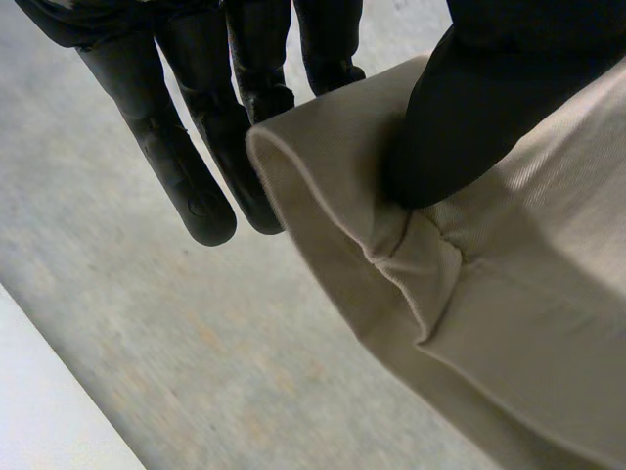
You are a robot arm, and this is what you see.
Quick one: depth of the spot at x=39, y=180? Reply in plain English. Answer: The picture puts the spot at x=39, y=180 at a depth of 80.1 centimetres.
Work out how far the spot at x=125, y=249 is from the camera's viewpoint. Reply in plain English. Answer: The spot at x=125, y=249 has a depth from the camera of 75.9 centimetres.
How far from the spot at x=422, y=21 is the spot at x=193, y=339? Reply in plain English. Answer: The spot at x=193, y=339 and the spot at x=422, y=21 sit about 86.4 centimetres from each other.
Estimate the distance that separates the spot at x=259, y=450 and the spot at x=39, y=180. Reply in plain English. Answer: The spot at x=39, y=180 lies at a distance from the spot at x=259, y=450 of about 70.3 centimetres.
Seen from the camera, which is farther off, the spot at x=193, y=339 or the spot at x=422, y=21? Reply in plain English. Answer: Of the spot at x=193, y=339 and the spot at x=422, y=21, the more distant from the viewpoint is the spot at x=422, y=21.
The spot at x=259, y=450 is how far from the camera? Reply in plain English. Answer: Relative to the camera, the spot at x=259, y=450 sits at a depth of 66.0 centimetres.
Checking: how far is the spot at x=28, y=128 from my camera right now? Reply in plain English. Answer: Measured from the camera, the spot at x=28, y=128 is 83.4 centimetres away.
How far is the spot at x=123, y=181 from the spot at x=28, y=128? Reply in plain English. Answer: The spot at x=28, y=128 lies at a distance from the spot at x=123, y=181 of about 26.2 centimetres.
